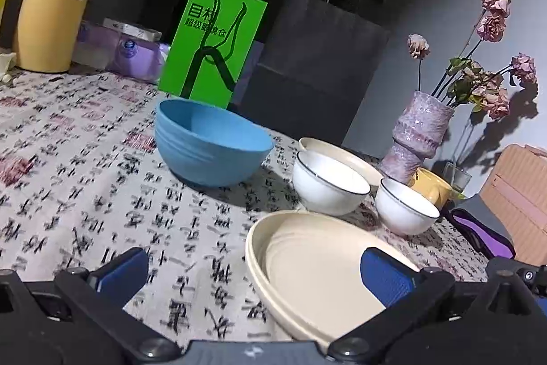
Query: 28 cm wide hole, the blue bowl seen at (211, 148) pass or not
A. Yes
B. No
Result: A
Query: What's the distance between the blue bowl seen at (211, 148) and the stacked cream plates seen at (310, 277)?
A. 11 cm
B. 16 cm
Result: B
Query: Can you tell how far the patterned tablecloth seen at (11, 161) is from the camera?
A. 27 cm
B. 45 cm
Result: A
